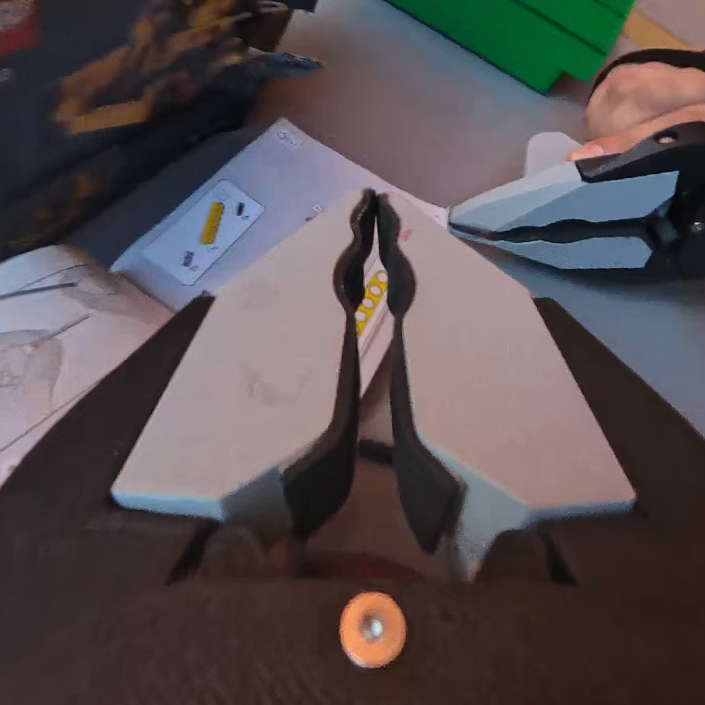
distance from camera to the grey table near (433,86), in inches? around 13.0 inches
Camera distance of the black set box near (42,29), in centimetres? around 11.4 centimetres
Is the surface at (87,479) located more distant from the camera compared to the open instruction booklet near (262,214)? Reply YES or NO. NO
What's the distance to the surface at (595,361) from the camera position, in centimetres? around 8.3 centimetres
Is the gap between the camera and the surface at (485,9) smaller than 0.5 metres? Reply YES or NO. YES
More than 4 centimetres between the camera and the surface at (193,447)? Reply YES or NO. YES
